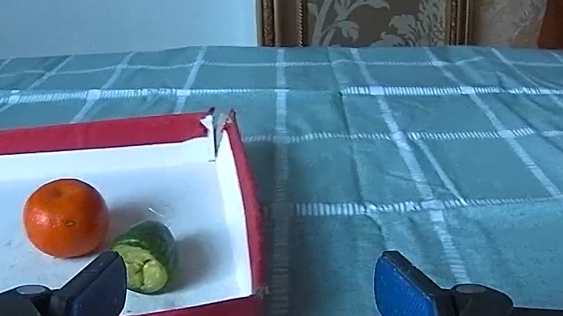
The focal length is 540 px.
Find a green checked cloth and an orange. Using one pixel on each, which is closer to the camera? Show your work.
Green checked cloth: at (536, 176), depth: about 32.9 cm
Orange: at (66, 212), depth: about 25.6 cm
Depths: 25.6 < 32.9
Answer: orange
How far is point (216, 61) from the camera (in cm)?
60.5
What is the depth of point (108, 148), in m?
0.352
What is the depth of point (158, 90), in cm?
51.3
